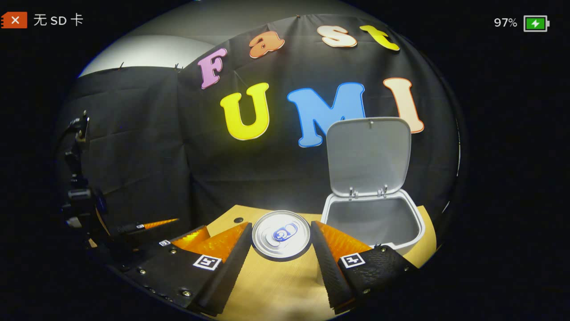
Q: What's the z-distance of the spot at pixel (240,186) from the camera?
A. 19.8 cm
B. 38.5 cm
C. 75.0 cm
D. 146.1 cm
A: C
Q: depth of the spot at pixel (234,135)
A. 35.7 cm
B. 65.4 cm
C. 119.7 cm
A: B
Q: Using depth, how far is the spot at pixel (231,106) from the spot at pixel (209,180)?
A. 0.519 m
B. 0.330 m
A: A
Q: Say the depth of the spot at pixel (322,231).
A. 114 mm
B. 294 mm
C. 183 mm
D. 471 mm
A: A
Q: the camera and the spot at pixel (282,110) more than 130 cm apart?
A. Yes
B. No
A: B
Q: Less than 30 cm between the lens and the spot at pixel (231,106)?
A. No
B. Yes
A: A
